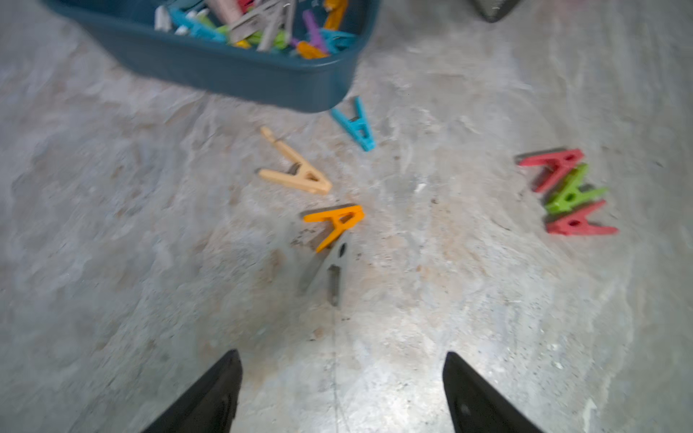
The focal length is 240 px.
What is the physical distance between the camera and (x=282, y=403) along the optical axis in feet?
0.56

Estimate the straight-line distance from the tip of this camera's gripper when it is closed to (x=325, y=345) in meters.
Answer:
0.09

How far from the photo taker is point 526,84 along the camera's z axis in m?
0.24

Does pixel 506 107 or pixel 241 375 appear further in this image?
pixel 506 107

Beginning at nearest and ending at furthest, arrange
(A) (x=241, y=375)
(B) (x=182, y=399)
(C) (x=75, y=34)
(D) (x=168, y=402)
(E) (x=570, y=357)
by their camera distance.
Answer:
(B) (x=182, y=399)
(A) (x=241, y=375)
(D) (x=168, y=402)
(E) (x=570, y=357)
(C) (x=75, y=34)

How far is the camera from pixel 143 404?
0.17 m

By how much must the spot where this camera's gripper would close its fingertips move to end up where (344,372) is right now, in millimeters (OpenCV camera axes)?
(2, 54, 83)

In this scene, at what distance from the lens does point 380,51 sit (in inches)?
9.52

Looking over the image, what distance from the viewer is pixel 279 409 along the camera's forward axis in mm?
170

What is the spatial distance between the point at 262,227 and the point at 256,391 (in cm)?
11.1

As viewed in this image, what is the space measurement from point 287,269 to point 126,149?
6.55 inches

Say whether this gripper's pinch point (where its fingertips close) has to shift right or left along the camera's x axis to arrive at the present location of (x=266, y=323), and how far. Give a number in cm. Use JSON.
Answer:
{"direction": "left", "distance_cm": 5.6}

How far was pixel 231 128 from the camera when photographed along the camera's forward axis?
214 millimetres

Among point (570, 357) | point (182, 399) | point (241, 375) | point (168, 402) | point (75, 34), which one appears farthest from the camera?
point (75, 34)

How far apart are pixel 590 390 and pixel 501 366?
0.07m

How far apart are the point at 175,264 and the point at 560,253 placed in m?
0.32

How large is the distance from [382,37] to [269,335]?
278mm

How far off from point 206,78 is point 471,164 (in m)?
0.24

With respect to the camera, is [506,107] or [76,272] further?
[506,107]

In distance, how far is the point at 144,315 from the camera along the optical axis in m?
0.18

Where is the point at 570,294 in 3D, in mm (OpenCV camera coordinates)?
(189, 58, 201)

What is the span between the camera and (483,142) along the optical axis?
0.23 metres

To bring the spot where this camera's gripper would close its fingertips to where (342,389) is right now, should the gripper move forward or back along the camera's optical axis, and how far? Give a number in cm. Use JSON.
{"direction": "forward", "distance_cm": 8.0}

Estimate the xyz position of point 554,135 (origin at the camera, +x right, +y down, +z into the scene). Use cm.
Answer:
(20.5, -7.7, 23.3)

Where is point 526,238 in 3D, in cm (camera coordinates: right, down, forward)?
(16.0, 1.5, 20.9)

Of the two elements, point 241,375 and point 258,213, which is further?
point 258,213

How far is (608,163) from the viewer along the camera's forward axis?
9.06 inches
